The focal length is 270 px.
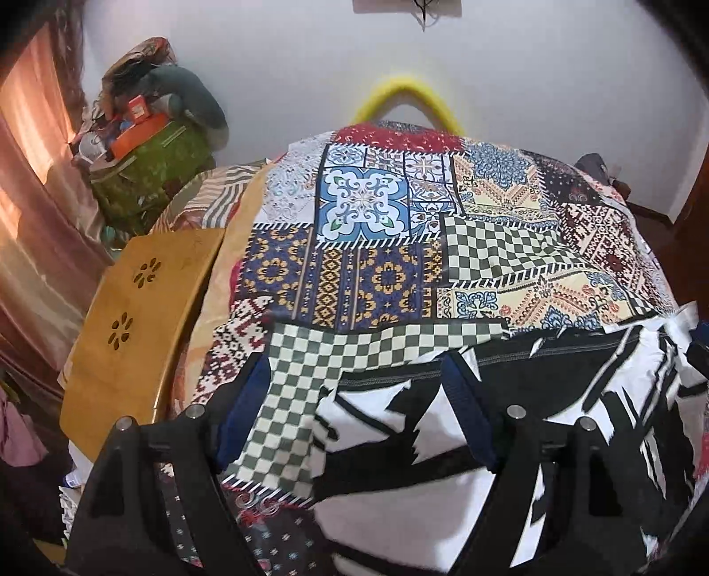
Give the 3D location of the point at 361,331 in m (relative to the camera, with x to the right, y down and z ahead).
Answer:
(0.007, 0.052, 0.313)

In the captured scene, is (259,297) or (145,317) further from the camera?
(145,317)

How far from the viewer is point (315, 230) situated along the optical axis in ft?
1.265

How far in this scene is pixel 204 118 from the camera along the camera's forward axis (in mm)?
965

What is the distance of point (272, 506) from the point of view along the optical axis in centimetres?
17.3

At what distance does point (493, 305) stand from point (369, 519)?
0.245 m

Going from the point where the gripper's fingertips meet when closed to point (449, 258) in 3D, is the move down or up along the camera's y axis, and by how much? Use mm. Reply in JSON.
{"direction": "up", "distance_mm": 68}

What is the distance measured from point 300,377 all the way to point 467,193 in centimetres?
36.2

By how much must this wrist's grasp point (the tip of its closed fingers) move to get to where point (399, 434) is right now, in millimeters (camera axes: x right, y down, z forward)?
(34, 80, 55)

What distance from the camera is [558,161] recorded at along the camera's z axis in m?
0.417

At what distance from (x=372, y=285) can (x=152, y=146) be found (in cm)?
113.5

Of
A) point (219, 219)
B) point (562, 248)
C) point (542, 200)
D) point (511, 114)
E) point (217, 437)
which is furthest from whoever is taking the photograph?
point (511, 114)

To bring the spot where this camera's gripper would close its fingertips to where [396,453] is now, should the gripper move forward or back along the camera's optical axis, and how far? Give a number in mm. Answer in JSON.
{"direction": "forward", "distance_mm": 47}

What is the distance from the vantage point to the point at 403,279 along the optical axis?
1.087 ft

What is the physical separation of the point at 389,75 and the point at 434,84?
19.0 cm

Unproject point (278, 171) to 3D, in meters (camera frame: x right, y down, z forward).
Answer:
(-0.133, -0.199, 0.429)

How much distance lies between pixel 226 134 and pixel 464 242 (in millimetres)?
1351

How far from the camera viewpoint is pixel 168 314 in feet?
1.234

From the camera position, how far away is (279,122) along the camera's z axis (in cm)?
108.9

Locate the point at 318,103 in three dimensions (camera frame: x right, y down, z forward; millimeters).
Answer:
(-164, -814, 1006)

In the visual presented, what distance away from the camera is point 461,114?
972mm

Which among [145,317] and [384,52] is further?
[384,52]

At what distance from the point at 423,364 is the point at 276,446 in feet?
0.540

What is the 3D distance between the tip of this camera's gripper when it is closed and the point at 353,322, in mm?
194

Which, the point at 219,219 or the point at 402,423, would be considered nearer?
the point at 402,423

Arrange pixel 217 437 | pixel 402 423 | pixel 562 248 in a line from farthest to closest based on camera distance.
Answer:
pixel 562 248 > pixel 402 423 > pixel 217 437

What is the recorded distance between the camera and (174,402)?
318 millimetres
